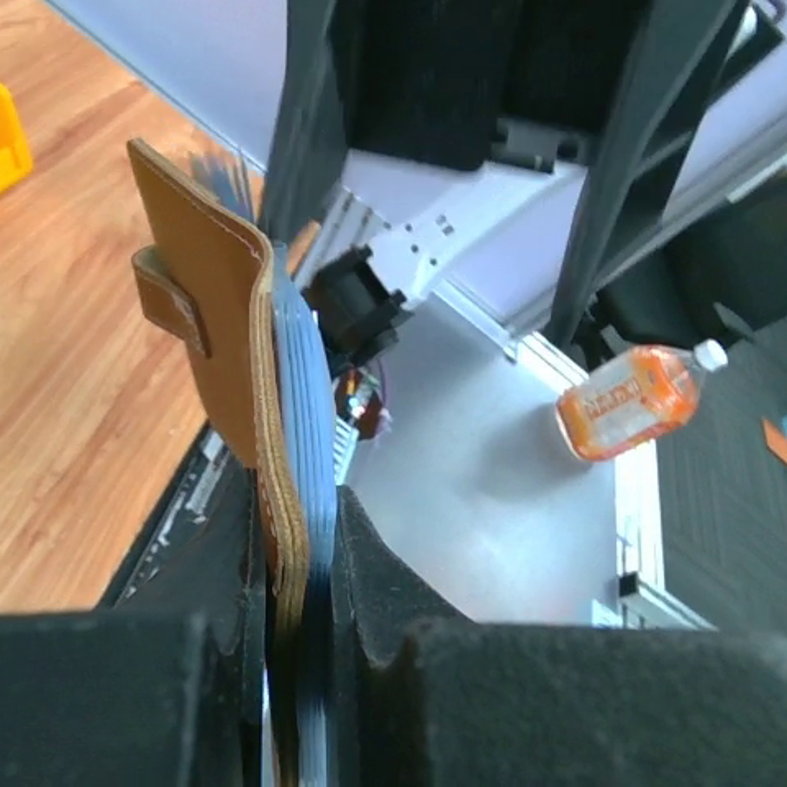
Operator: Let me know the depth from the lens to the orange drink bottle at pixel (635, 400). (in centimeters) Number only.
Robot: 82.4
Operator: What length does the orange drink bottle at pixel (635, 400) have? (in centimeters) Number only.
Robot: 19.9
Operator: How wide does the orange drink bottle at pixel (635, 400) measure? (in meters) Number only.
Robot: 0.103
